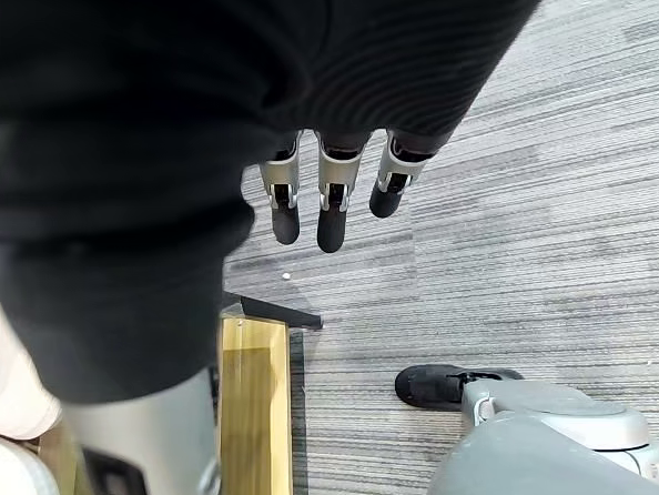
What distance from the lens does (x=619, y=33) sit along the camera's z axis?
0.55 metres

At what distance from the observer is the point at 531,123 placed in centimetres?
56.2

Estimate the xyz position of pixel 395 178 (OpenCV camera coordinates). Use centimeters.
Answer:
(2.9, -3.1, 15.3)

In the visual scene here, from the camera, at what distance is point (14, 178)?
3.5cm

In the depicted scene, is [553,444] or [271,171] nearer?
[271,171]

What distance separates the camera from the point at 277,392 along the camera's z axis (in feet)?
1.65

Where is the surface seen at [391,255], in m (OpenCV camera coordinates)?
(0.106, 0.014, 0.586)

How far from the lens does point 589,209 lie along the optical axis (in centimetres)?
50.4

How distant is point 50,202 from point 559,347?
0.58 m

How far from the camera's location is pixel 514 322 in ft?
1.64

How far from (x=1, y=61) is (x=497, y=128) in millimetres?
655

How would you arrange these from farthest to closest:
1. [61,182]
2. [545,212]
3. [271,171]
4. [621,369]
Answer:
1. [545,212]
2. [621,369]
3. [271,171]
4. [61,182]

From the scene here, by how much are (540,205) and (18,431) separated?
63.0 centimetres

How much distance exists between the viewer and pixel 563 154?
1.753ft

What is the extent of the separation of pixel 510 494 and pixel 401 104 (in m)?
0.12

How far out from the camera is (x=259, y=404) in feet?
1.63

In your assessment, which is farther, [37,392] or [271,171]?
[37,392]

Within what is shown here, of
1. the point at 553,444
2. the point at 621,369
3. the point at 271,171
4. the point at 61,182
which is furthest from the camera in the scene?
the point at 621,369

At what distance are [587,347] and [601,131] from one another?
12.52 inches

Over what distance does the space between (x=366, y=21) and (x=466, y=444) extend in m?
0.18

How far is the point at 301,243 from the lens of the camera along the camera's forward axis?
0.65 meters

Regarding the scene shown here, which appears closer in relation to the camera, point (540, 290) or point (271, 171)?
point (271, 171)

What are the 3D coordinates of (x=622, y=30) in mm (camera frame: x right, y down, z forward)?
(457, -338, 548)
